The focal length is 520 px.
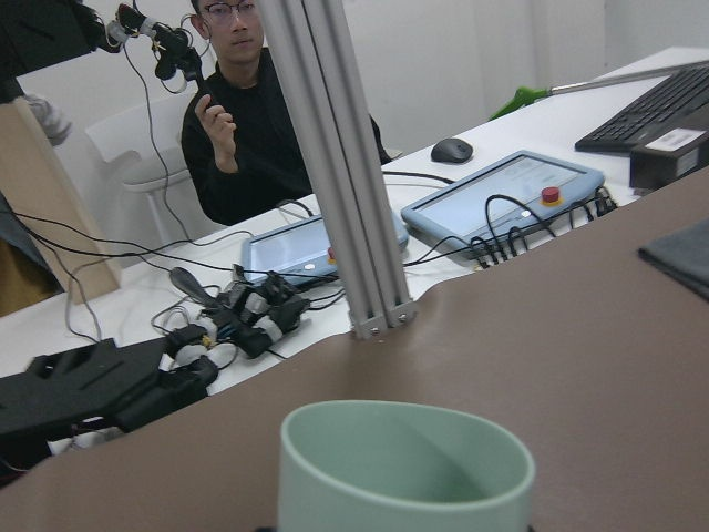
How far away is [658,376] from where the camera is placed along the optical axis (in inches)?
17.56

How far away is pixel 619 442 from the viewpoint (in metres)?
0.392

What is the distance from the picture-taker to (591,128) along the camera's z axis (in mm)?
1131

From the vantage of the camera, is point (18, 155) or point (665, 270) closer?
point (665, 270)

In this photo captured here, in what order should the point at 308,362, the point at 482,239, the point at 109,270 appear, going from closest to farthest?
the point at 308,362, the point at 482,239, the point at 109,270

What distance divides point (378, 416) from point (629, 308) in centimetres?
43.5

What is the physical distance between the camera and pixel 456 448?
18.1cm

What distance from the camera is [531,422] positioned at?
1.361 feet

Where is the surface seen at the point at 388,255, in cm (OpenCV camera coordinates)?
(3.3, -1.4, 51.6)

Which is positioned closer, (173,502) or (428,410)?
(428,410)

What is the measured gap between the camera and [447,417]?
183 millimetres

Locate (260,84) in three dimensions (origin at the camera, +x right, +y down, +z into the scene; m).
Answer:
(-0.236, -0.462, 1.293)

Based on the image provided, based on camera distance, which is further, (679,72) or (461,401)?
(679,72)

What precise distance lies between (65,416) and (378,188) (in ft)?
1.201

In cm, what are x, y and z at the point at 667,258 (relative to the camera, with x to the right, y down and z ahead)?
(34.5, -1.1, 56.8)

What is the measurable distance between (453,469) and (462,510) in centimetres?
4.9

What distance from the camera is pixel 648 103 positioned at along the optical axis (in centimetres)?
107.4

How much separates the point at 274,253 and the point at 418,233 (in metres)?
0.250

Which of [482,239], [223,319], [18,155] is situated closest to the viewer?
[223,319]

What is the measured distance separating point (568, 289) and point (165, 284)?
673 mm

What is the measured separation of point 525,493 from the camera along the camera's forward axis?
5.77 inches

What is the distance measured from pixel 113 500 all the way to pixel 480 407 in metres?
0.294

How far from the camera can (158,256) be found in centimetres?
97.1
